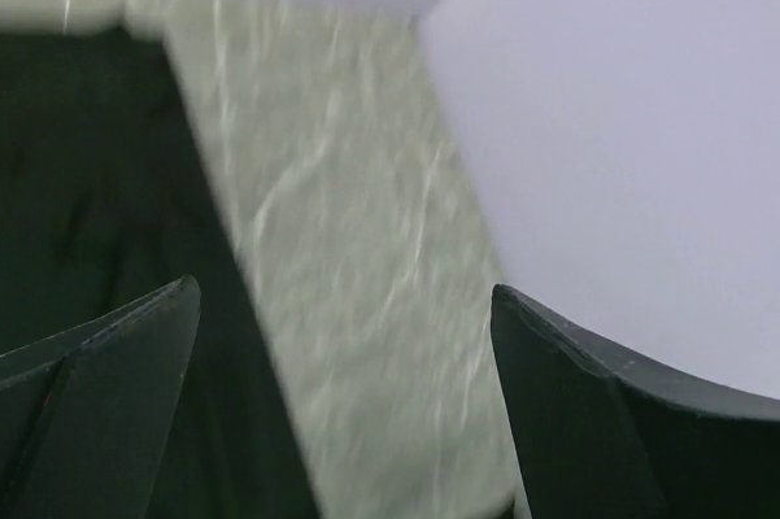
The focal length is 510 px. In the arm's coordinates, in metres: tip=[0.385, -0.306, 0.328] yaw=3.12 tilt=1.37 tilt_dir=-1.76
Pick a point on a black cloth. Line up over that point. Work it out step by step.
Black cloth: pixel (83, 206)
Where the gripper would land: (88, 391)
Gap right in the picture ≈ -0.036 m
Gap up in the picture ≈ 0.142 m
Picture right, in the arm's axes = (cos(yaw), sin(yaw)) = (cos(3.12), sin(3.12)) = (-1.000, 0.022)
Picture up, in the arm's axes = (-sin(yaw), cos(yaw)) = (-0.022, -1.000)
Move = gap right × picture right + gap up × picture up = -0.036 × (-1.000, 0.022) + 0.142 × (-0.022, -1.000) = (0.033, -0.143) m
Target = tip + move = (0.385, -0.306) + (0.033, -0.143) = (0.418, -0.449) m
Length of the move = √(0.033² + (-0.143)²) = 0.147 m
Lined up before the move (within 0.02 m)? 0.147 ≥ 0.02, so no
